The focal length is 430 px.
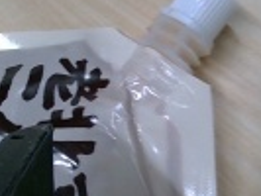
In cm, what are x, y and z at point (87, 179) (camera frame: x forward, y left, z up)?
(11.7, 1.2, -2.3)

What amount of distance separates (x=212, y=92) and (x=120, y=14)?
0.152ft

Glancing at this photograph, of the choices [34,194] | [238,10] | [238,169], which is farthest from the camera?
[238,10]

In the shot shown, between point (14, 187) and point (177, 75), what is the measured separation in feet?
0.23

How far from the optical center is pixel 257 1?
0.469ft

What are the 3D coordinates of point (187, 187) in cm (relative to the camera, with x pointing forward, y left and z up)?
(11.6, -1.5, -2.4)

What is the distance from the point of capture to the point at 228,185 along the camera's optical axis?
12.0cm

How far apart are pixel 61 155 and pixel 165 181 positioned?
1.17 inches

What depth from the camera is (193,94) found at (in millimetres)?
125

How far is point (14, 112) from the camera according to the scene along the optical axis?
0.13 m

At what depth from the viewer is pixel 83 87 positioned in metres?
0.13

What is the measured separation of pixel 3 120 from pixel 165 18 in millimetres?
58

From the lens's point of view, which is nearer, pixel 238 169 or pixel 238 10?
pixel 238 169

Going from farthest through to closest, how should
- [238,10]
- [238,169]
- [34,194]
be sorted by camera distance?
1. [238,10]
2. [238,169]
3. [34,194]

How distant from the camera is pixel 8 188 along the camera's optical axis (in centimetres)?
6.8

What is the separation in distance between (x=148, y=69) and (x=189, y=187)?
37 mm

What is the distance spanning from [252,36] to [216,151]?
0.132 feet

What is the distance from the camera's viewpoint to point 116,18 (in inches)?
6.11

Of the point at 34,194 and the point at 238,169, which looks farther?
the point at 238,169

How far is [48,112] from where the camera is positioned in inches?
4.92

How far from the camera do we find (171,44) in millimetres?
131

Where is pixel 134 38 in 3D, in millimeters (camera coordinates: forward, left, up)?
(149, -1, 20)
